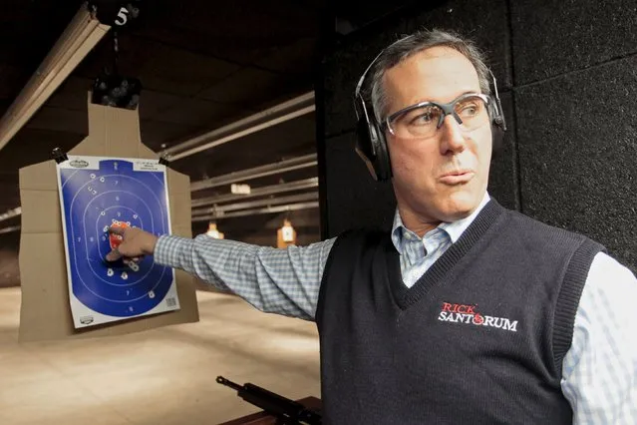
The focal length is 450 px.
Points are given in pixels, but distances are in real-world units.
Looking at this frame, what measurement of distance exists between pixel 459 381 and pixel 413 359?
0.07 metres

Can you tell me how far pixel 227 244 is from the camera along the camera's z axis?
1030mm

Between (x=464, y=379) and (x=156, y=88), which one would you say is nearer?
(x=464, y=379)

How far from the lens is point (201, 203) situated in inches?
368

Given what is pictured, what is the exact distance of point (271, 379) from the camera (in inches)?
137

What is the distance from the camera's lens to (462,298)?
0.65 meters

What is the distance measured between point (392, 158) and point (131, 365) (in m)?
3.81

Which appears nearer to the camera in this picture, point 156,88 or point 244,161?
point 156,88

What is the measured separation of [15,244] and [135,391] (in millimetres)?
11426

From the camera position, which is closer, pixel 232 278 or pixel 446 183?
pixel 446 183

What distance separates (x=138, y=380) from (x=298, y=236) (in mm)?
7951

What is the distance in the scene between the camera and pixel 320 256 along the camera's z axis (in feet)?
3.07

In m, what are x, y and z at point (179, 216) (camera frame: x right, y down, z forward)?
(-0.43, 0.01, 1.40)

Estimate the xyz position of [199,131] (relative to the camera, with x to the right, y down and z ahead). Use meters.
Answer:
(-1.01, -0.69, 3.88)

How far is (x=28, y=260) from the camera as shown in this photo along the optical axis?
1.11m

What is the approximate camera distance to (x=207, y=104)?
3.19m

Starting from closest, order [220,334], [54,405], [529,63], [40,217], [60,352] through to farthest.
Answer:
[529,63], [40,217], [54,405], [60,352], [220,334]

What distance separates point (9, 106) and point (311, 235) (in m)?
8.30

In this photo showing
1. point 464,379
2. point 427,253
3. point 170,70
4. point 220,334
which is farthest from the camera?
point 220,334

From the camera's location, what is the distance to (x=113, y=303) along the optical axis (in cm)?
124

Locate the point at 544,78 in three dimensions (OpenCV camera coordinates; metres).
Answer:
(0.47, -0.28, 0.94)

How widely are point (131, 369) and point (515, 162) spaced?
12.1 ft

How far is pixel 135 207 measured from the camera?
1309 millimetres
